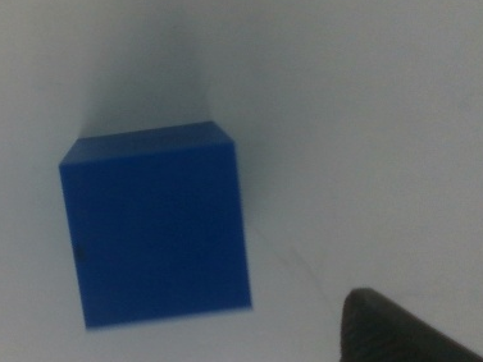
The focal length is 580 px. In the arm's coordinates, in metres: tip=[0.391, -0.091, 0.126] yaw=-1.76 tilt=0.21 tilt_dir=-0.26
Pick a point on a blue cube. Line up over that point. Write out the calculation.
Blue cube: pixel (154, 225)
Going straight down, the gripper lands at: (166, 266)
Offset right in the picture ≈ -0.003 m
Offset up in the picture ≈ 0.013 m
Picture right, in the arm's axes = (cos(yaw), sin(yaw)) = (cos(-1.76), sin(-1.76)) = (-0.188, -0.982)
Picture up, in the arm's axes = (-sin(yaw), cos(yaw)) = (0.982, -0.188)
Move = offset right × picture right + offset up × picture up = -0.003 × (-0.188, -0.982) + 0.013 × (0.982, -0.188) = (0.013, 0.001) m
New position = tip + move = (0.391, -0.091) + (0.013, 0.001) = (0.404, -0.090) m
Distance to move = √(0.013² + 0.001²) = 0.013 m
Already lined up (within 0.02 m)? 0.013 < 0.02, so yes
